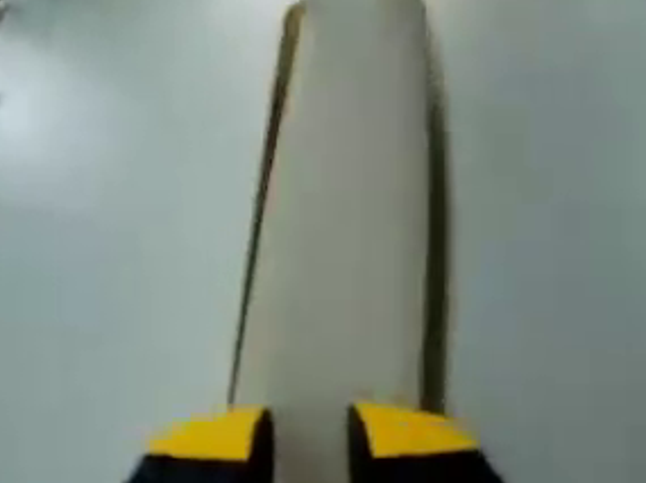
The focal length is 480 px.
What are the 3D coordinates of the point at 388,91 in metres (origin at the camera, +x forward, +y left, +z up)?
(0.174, -0.025, 0.057)

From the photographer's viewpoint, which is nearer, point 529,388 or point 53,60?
point 529,388

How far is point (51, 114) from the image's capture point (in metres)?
0.350

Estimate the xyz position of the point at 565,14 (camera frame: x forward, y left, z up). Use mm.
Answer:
(190, -119, 107)

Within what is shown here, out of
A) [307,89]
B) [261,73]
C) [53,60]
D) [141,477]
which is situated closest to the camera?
[141,477]

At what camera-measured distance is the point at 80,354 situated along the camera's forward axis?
0.217m

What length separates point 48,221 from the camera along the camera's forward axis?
0.280m

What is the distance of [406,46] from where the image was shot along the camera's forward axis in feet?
0.606

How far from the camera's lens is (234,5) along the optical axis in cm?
30.1

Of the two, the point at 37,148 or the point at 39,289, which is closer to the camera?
the point at 39,289

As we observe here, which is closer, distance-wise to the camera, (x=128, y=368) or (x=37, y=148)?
(x=128, y=368)

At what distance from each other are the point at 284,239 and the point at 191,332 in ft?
0.227

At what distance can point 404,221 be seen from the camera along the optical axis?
156 millimetres

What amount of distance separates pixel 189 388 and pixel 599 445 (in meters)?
0.154

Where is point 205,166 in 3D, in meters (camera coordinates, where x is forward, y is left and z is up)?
(0.238, 0.061, 0.038)

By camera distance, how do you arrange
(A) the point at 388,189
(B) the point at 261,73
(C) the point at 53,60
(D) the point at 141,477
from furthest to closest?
(C) the point at 53,60 → (B) the point at 261,73 → (A) the point at 388,189 → (D) the point at 141,477

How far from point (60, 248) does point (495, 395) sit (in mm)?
251

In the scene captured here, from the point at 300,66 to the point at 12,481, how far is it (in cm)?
26.8

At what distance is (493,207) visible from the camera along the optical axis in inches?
6.64

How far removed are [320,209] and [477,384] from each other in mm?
78

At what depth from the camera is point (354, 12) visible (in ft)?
0.635

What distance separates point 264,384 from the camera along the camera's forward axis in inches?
5.33

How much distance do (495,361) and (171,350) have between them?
0.133 m
